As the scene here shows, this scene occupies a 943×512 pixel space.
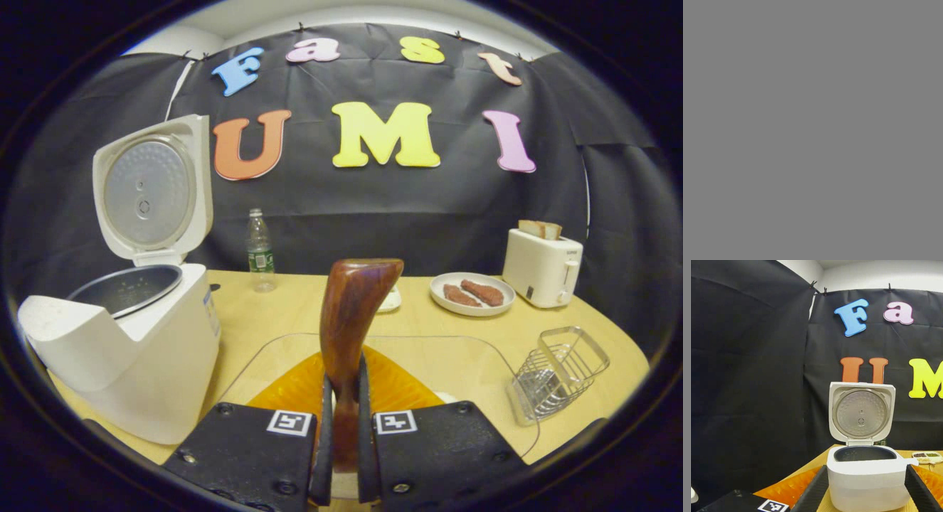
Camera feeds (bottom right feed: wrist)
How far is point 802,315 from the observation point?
1119 mm

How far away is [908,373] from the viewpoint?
3.103 feet

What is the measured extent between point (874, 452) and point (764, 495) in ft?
1.659

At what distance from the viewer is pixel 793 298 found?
102.7 cm

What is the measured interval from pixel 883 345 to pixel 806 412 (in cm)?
74.4

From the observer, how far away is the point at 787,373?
3.438 ft

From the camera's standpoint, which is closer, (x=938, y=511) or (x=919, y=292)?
(x=938, y=511)

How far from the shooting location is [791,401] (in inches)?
41.95

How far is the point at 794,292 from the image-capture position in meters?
1.026

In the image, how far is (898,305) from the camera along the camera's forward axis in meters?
1.007

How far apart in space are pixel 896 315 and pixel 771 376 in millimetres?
967

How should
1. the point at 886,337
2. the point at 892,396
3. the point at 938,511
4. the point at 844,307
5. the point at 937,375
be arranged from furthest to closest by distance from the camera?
1. the point at 844,307
2. the point at 886,337
3. the point at 937,375
4. the point at 892,396
5. the point at 938,511

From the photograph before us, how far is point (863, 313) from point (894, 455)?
109.8 cm

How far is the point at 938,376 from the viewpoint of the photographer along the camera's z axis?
0.855 meters

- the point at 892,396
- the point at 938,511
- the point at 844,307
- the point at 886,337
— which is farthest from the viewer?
the point at 844,307

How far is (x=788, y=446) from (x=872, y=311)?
4.003 ft

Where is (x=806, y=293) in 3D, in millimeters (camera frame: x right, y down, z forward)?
(-148, -799, 1117)

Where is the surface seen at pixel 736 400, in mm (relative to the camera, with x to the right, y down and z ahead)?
(-431, 74, 793)

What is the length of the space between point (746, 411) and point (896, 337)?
1073mm

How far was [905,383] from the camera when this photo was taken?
37.10 inches

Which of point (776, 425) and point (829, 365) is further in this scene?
point (829, 365)

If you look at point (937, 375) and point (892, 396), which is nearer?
point (892, 396)

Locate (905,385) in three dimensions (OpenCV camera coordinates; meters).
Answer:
(0.555, -0.009, 0.942)
